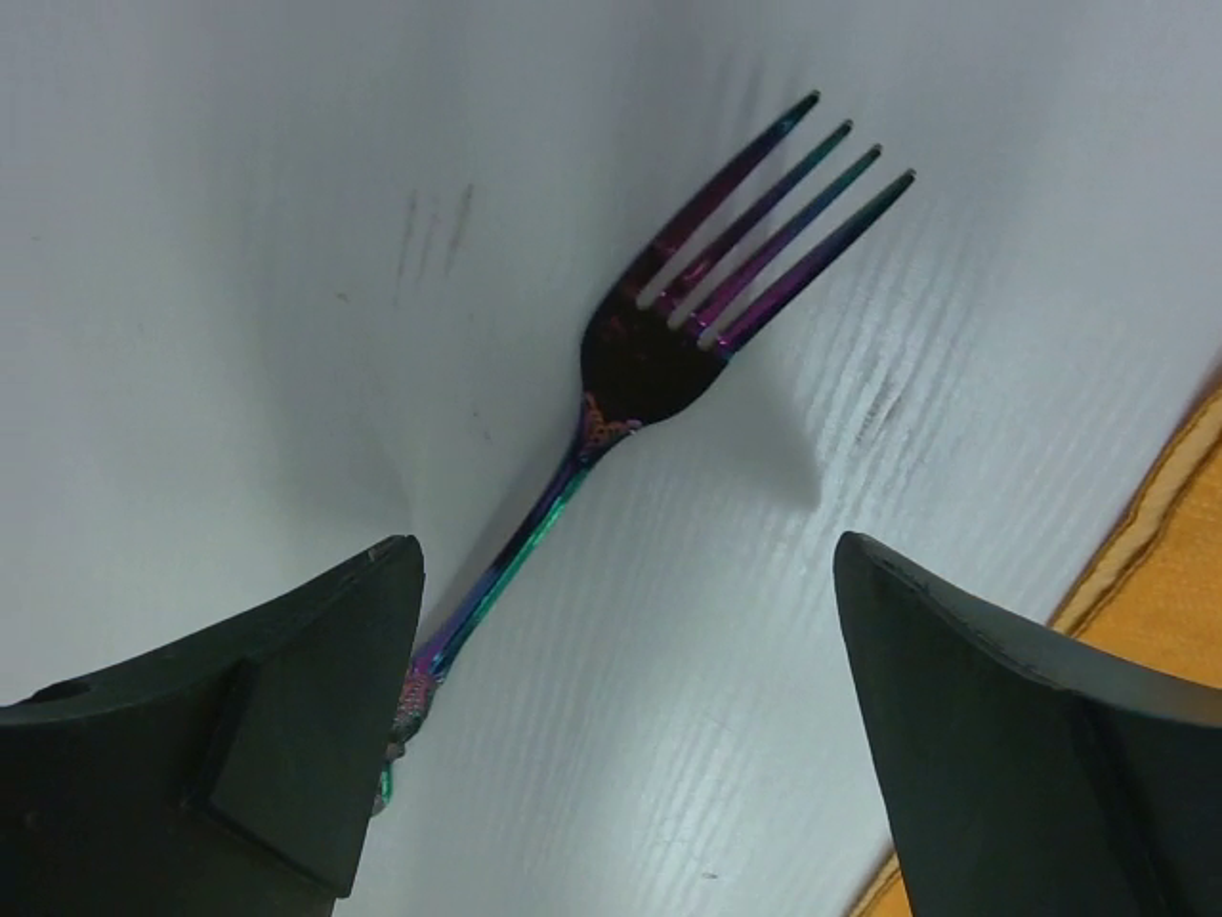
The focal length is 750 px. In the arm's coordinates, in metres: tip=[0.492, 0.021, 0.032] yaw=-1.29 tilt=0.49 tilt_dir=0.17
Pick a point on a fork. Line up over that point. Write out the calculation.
Fork: pixel (652, 358)
Where the gripper would land: (623, 532)
Offset right in the picture ≈ 0.006 m
Offset up in the picture ≈ 0.038 m
Picture right, in the arm's axes = (cos(yaw), sin(yaw)) = (cos(-1.29), sin(-1.29)) = (0.277, -0.961)
Picture up, in the arm's axes = (-sin(yaw), cos(yaw)) = (0.961, 0.277)
Move = offset right × picture right + offset up × picture up = 0.006 × (0.277, -0.961) + 0.038 × (0.961, 0.277) = (0.038, 0.005) m
New position = tip + move = (0.492, 0.021) + (0.038, 0.005) = (0.530, 0.026) m
Length of the move = √(0.038² + 0.005²) = 0.038 m
Lined up to begin with (within 0.02 m)? 0.038 ≥ 0.02, so no
